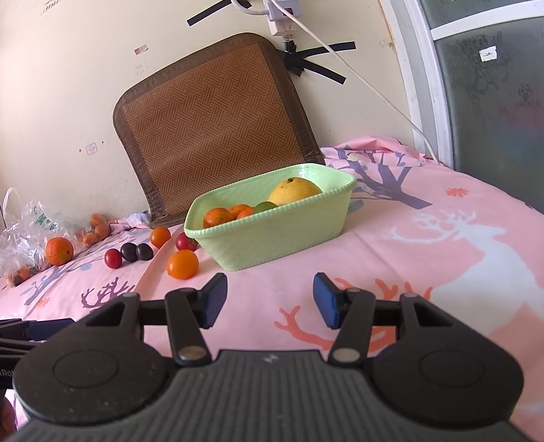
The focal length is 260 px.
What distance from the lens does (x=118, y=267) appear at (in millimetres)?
325

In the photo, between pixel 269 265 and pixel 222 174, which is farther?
pixel 222 174

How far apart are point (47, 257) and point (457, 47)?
35.12 inches

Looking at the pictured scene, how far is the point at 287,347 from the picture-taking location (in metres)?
0.148

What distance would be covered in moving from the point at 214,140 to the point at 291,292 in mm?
393

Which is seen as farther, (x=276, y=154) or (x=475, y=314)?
(x=276, y=154)

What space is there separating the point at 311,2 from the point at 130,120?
18.67 inches

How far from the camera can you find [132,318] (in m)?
0.070

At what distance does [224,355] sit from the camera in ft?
0.183

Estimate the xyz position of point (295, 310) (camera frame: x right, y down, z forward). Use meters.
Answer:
(0.017, 0.063, 0.177)

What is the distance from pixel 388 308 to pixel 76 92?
2.358ft

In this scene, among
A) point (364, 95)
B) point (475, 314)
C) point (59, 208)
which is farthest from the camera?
point (59, 208)

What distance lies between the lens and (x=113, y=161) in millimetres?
520

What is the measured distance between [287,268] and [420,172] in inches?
10.53

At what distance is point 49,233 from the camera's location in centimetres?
47.0

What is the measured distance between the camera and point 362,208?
0.295 m

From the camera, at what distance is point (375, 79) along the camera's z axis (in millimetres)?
483

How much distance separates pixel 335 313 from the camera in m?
0.091

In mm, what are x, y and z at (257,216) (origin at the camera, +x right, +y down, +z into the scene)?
(-12, -4, 211)

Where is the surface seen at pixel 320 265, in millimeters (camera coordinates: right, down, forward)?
(42, 38, 219)

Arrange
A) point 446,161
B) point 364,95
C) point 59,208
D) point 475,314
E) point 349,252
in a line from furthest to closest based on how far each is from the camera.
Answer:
point 59,208
point 364,95
point 446,161
point 349,252
point 475,314

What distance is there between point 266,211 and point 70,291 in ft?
1.054
